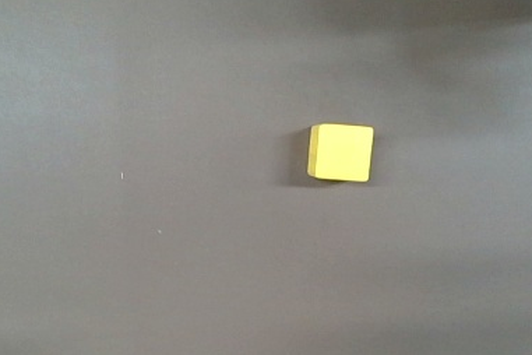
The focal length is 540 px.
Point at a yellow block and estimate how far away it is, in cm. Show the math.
Pixel: (340, 151)
Endpoints: (310, 150), (370, 154)
Apparent size = √((370 - 310)² + (154 - 150)²) = 60 px
Actual size ≈ 5.4 cm
Depth = focal length × actual size / apparent size = 540 × 5.4 / 60 = 48.6 cm
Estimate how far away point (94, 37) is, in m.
0.52
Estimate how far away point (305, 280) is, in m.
0.57
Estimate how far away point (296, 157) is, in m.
0.54
